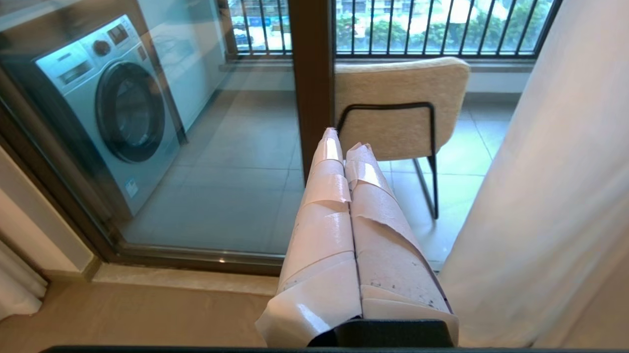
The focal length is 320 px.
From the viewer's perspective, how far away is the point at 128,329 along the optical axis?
127.2 cm

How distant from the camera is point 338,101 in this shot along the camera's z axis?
3.685 feet

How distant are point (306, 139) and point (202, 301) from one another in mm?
914

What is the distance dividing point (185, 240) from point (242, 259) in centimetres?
24.6

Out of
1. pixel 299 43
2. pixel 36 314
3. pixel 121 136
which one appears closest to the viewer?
pixel 299 43

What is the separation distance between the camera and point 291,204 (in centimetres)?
105.9

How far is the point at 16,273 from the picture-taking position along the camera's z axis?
4.090ft

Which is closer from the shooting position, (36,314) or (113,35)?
(113,35)

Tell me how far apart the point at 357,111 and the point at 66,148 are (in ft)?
3.147

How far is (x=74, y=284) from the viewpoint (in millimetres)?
1419

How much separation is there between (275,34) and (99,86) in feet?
1.645

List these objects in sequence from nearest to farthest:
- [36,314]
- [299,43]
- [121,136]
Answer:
[299,43], [121,136], [36,314]

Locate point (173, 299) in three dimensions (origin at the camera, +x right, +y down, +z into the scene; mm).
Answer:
(-598, 524, 1342)

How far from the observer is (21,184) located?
1077 mm

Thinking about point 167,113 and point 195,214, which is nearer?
point 167,113

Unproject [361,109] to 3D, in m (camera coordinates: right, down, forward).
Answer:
(0.168, -0.237, 1.150)

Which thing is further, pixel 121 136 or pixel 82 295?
pixel 82 295

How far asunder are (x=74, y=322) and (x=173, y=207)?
70.5cm

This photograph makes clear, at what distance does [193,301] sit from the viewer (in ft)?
4.363

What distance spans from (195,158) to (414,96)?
2.469ft

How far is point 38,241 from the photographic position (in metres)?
1.181

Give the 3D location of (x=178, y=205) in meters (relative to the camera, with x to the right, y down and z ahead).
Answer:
(-0.489, 0.108, 1.153)

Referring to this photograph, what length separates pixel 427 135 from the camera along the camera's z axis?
127.8cm
